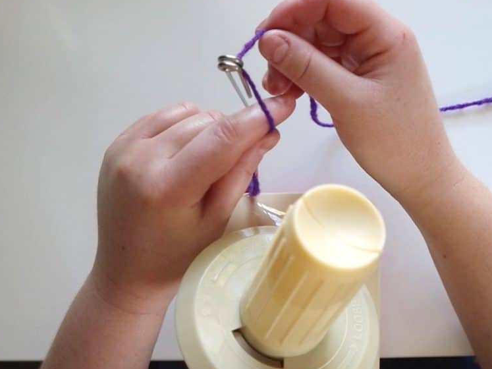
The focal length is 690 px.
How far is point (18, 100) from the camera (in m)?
0.57
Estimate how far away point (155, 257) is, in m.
0.47
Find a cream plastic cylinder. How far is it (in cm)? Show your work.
Position in the image: (311, 270)
Endpoints: (260, 351), (360, 193)
Size in pixels = sqrt((360 - 260)**2 + (351 - 193)**2) = 187 px
Real size ~ 8.7 cm
Distance from the camera = focal length * real size / size in pixels = 690 * 8.7 / 187 = 32.1 cm
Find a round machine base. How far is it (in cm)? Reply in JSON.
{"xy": [253, 368], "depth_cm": 39.4}
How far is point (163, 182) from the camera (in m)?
0.45
